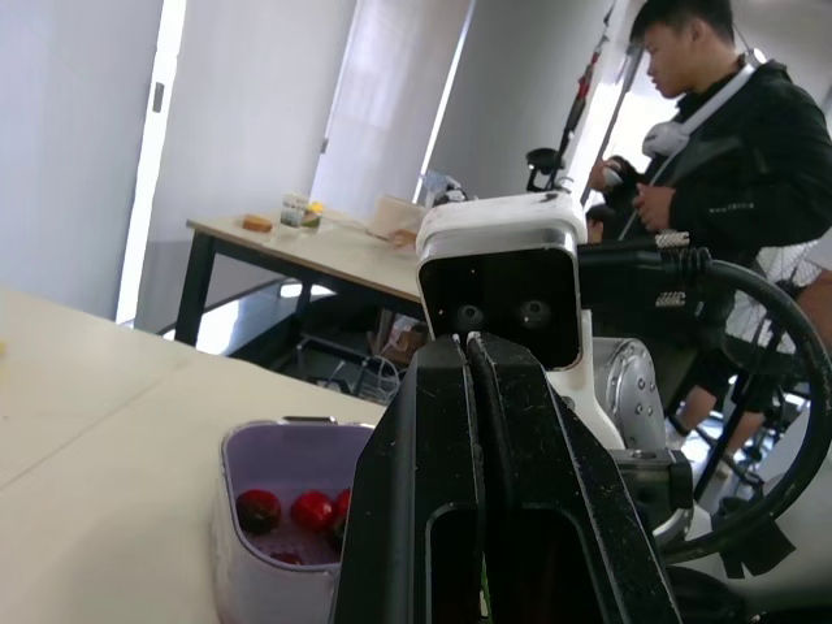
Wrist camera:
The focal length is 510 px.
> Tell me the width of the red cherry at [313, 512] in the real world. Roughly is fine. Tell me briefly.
Looks like 3 centimeters.
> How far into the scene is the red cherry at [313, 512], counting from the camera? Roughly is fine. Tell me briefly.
37 centimeters or so.
